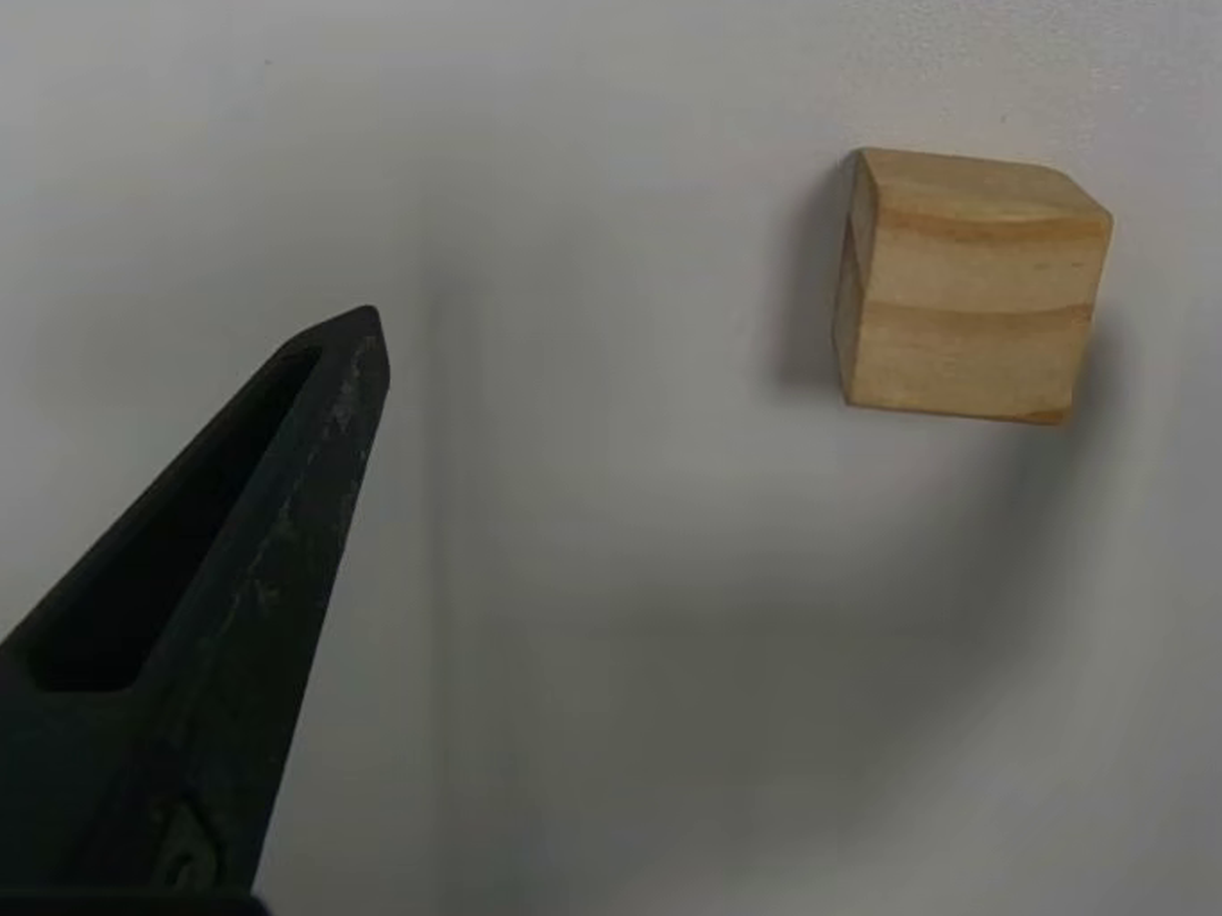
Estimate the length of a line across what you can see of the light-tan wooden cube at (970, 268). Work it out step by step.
Actual span ≈ 3.0 cm
Edges: (956, 416), (982, 159)
Apparent span = √((982 - 956)² + (416 - 159)²) = 258 px
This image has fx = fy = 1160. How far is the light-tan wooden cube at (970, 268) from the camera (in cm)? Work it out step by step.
Depth = focal length × actual span / apparent span = 1160 × 3.0 / 258 = 13.5 cm
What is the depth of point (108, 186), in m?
0.14
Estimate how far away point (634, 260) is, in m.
0.15
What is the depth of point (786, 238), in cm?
14.6
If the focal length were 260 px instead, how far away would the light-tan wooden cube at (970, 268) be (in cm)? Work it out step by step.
Depth = focal length × actual span / apparent span = 260 × 3.0 / 258 = 3.0 cm
